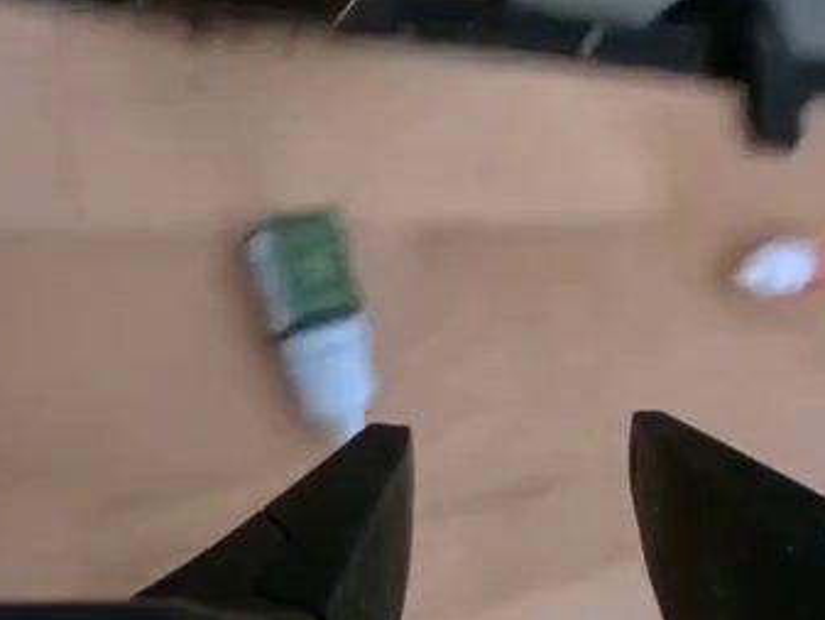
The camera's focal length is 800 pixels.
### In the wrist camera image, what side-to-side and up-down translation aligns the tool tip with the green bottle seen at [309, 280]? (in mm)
left: 37 millimeters, then up: 5 millimeters

